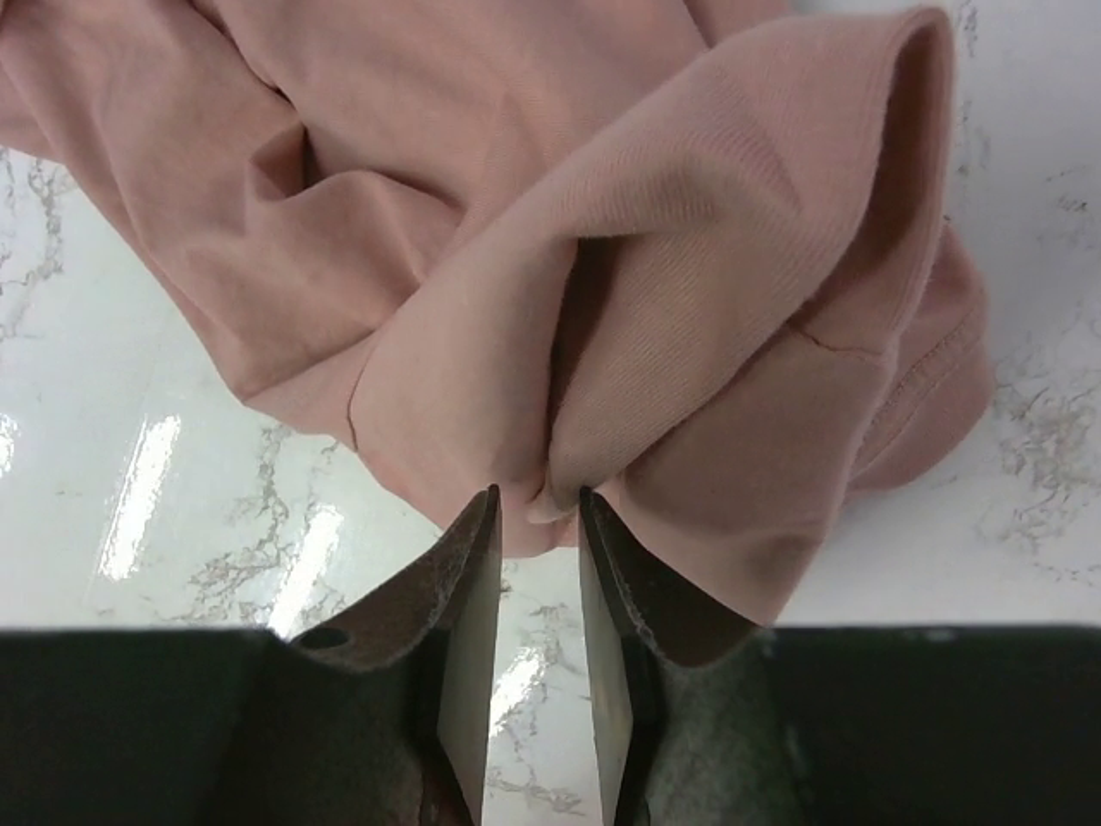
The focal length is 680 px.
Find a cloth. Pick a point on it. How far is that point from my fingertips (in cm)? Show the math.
Where the fingertips would meet: pixel (538, 508), depth ≈ 14.9 cm
Cloth: pixel (621, 248), depth ≈ 10.5 cm
Forward = object depth − fingertip depth = 10.5 − 14.9 = -4.4 cm
Right of the fingertips ≈ 1.4 cm
Down from the fingertips ≈ -4.7 cm
Total distance = √(forward² + right² + down²) = √((-4.4)² + 1.4² + (-4.7)²) = 6.6 cm
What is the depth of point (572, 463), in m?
0.14
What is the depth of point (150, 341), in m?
0.26
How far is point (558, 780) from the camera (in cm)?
26.5
